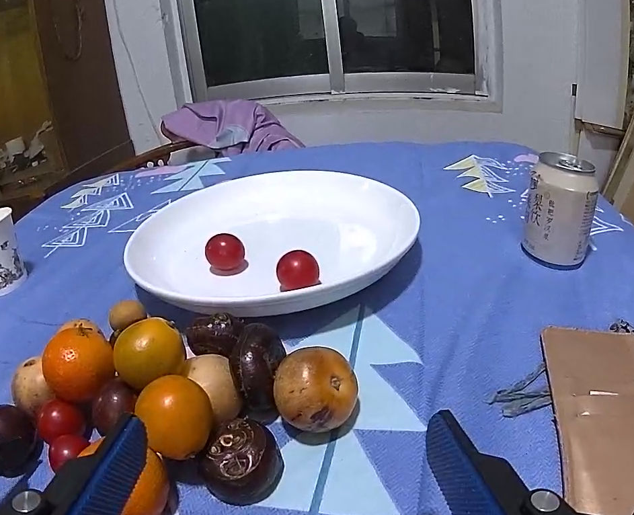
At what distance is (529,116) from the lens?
1284 millimetres

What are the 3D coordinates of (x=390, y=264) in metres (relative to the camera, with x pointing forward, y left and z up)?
(0.280, -0.050, -0.004)

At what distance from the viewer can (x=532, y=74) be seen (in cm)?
120.8

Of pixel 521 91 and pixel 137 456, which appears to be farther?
pixel 521 91

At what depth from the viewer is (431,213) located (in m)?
0.432

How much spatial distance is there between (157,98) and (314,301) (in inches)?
56.75

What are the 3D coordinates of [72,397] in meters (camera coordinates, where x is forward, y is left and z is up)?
(0.194, 0.137, -0.075)

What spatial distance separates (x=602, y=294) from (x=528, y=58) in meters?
1.265

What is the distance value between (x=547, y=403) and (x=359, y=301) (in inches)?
5.98

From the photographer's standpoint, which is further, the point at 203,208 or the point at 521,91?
the point at 521,91

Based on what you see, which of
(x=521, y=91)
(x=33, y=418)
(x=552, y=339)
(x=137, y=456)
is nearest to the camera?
(x=137, y=456)

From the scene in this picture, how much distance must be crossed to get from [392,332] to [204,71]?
1547 mm

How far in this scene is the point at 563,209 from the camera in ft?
0.978

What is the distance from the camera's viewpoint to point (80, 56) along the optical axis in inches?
43.91

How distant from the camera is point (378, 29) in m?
1.336

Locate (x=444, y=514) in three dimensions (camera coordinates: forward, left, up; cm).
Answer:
(15.0, -5.8, -11.0)

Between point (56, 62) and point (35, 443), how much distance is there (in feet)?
4.154

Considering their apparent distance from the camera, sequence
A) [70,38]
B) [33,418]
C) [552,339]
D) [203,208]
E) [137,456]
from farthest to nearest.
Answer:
[70,38], [203,208], [552,339], [33,418], [137,456]

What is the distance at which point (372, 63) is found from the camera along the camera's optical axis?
1.400 meters

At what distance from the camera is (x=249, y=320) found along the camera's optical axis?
0.285m

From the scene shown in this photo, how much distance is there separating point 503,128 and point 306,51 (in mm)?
760

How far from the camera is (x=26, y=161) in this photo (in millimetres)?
1344

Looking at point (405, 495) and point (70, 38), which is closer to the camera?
point (405, 495)
